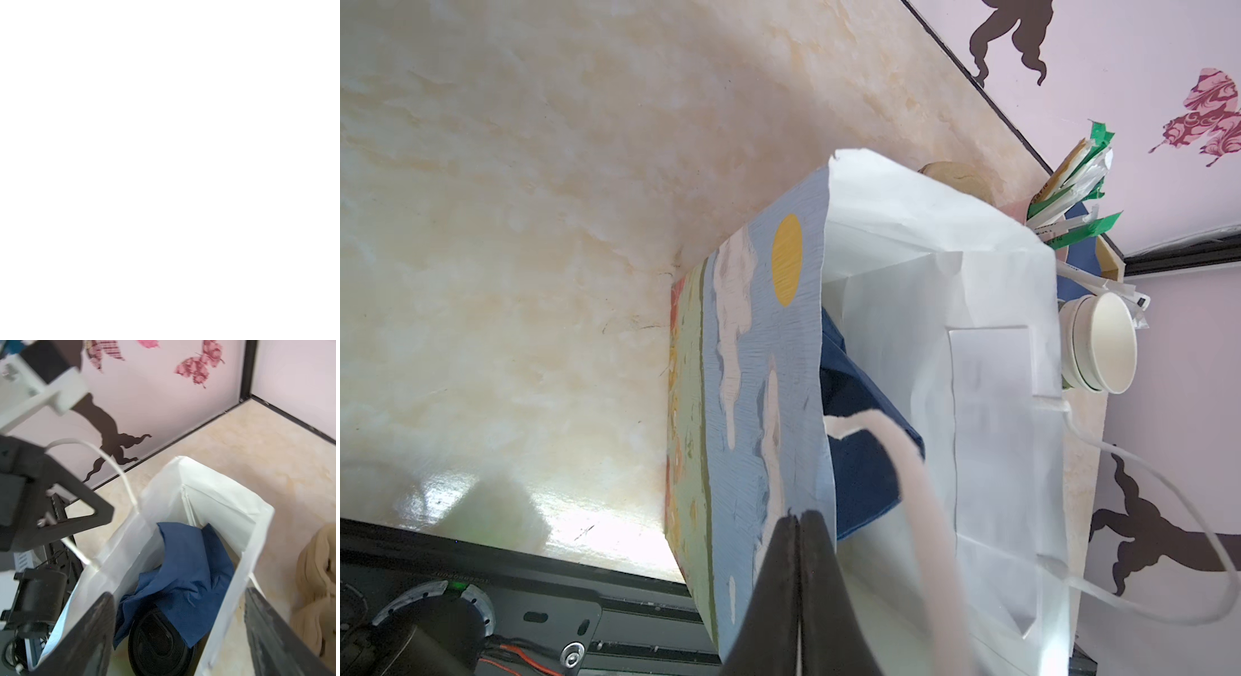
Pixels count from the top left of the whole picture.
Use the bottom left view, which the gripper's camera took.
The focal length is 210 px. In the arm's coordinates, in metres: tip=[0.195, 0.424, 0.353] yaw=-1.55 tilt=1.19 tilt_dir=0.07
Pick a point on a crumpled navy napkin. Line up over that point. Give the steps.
Crumpled navy napkin: at (189, 562)
Going straight down, the gripper lands at: (203, 659)
Error right in the image ≈ -0.006 m
Error up in the image ≈ 0.075 m
Image right, in the arm's axes = (cos(yaw), sin(yaw)) = (cos(-1.55), sin(-1.55)) = (0.021, -1.000)
Image up, in the arm's axes = (-sin(yaw), cos(yaw)) = (1.000, 0.021)
Move = error right * image right + error up * image up = -0.006 * (0.021, -1.000) + 0.075 * (1.000, 0.021) = (0.075, 0.008) m
Target = tip + move = (0.195, 0.424) + (0.075, 0.008) = (0.270, 0.432) m
Distance to move = sqrt(0.075^2 + 0.008^2) = 0.075 m
Lined up to begin with (within 0.02 m)? 0.075 >= 0.02, so no
